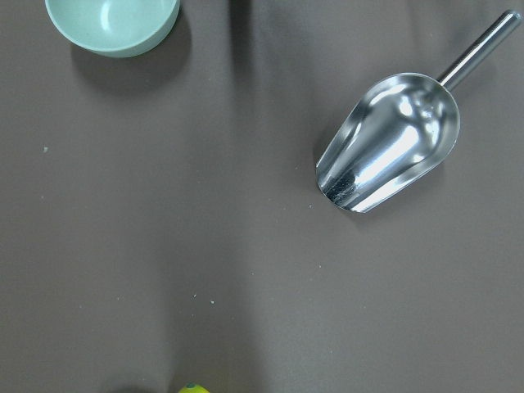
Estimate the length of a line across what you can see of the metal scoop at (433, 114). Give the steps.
True span ≈ 8.5 cm
Endpoints: (393, 75), (457, 138)
Span in pixels = √((457 - 393)² + (138 - 75)²) = 90 px
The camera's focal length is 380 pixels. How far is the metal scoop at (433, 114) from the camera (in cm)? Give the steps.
Distance from the camera = focal length · true span / span in pixels = 380 · 8.5 / 90 = 35.9 cm
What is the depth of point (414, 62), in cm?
40.2
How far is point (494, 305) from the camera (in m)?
0.38
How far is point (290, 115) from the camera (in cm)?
40.4
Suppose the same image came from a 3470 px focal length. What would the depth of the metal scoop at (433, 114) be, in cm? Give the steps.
Distance from the camera = focal length · true span / span in pixels = 3470 · 8.5 / 90 = 327.7 cm
